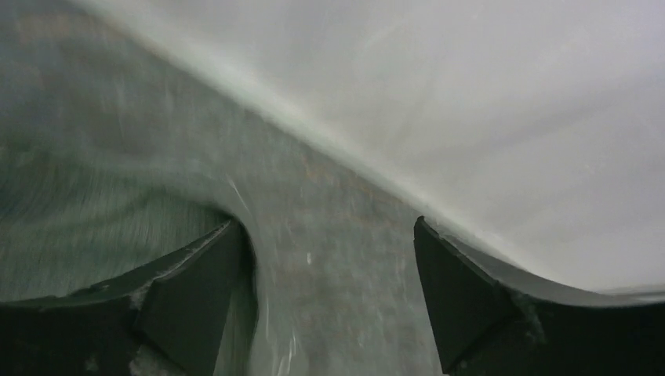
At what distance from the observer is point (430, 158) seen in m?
0.409

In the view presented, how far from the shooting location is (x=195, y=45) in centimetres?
33.0

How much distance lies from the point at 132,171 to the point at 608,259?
2.125 ft

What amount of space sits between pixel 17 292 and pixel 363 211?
0.979 ft

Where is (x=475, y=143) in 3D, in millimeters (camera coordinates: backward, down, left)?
(-376, -51, -161)

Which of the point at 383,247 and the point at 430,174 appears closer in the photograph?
the point at 383,247

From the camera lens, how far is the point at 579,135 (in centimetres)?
34.3

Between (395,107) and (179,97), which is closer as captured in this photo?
(179,97)

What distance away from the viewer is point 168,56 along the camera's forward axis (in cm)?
31.6

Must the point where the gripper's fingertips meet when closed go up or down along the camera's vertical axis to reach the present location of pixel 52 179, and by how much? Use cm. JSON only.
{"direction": "up", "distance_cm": 2.3}

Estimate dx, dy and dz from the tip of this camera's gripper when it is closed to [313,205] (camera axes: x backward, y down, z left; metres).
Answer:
(-0.204, 0.000, 0.017)

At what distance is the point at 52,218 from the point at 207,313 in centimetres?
18.4

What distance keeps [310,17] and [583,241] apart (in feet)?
1.612

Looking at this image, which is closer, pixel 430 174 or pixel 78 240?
pixel 78 240

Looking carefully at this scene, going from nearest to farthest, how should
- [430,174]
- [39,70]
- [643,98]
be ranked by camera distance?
[39,70], [643,98], [430,174]

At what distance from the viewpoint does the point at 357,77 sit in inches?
13.16

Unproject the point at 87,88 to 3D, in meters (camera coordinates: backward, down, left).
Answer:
(-0.264, -0.079, 0.192)

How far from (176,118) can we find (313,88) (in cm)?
13.8

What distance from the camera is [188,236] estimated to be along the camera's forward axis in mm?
270

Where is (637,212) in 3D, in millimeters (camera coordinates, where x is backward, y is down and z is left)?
(-418, 29, -382)

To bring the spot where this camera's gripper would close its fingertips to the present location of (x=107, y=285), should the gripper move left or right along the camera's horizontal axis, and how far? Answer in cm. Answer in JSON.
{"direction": "left", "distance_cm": 5.4}

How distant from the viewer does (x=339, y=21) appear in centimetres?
29.0

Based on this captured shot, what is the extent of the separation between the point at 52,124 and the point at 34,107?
1.6 centimetres

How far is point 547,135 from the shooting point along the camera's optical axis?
34.9cm

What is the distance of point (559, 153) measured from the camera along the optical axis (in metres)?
0.365

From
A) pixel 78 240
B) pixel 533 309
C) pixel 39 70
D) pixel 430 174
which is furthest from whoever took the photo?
pixel 430 174

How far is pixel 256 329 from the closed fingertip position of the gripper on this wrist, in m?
0.169
